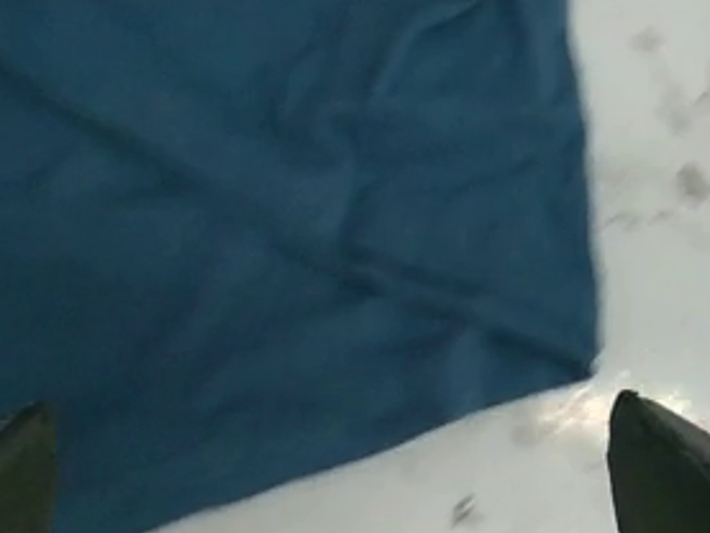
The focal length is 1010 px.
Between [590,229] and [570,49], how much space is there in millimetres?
60

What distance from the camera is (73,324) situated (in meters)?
0.263

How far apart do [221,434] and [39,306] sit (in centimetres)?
5.9

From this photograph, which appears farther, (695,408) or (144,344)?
(695,408)

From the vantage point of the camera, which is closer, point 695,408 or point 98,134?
point 98,134

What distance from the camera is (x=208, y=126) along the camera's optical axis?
0.281 metres

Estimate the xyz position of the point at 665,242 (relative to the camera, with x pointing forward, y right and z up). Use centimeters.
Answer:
(31.1, 9.5, 0.7)

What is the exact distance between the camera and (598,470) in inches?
11.28

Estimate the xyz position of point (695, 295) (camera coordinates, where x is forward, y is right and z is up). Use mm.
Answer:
(309, 104, -9)

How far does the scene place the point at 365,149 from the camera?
291 millimetres

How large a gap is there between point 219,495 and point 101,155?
9.8 centimetres

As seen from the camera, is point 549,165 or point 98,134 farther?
point 549,165

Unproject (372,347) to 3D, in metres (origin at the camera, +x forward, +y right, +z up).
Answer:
(0.279, 0.005, -0.023)

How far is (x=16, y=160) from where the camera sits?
0.886 ft

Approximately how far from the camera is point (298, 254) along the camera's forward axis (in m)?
0.281

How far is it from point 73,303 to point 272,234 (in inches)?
2.26

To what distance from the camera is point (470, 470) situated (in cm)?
27.8

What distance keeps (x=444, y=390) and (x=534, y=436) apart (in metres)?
0.030

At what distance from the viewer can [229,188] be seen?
0.919ft

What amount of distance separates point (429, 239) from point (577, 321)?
0.050 metres

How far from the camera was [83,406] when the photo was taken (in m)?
0.258
